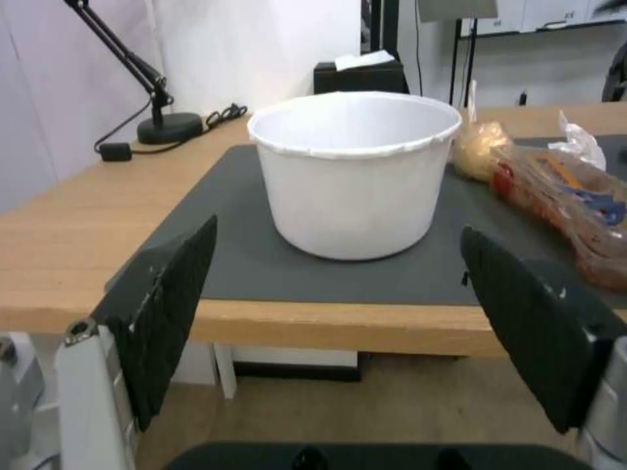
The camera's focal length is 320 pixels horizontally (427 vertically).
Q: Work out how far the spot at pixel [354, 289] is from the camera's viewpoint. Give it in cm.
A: About 30.8 cm
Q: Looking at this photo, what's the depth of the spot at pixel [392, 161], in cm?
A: About 27.9 cm
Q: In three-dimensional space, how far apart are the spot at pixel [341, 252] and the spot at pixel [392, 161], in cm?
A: About 8.7 cm
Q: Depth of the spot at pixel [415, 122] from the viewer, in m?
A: About 0.403 m
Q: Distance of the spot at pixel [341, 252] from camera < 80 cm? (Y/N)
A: Y
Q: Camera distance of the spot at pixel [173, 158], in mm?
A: About 624 mm
